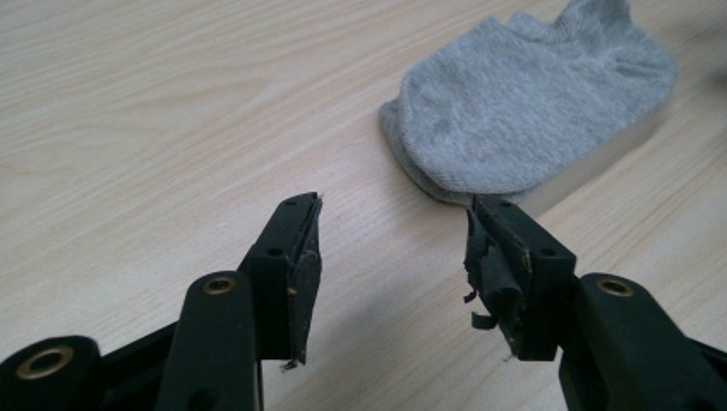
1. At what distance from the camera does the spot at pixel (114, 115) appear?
17.6 cm
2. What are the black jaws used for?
They are used for gripping and picking up objects.
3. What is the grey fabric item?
It is a sock, apparently stacked or folded as a pair.
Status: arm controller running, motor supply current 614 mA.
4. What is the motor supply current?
The motor supply current is 614 mA.
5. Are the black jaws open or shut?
Open
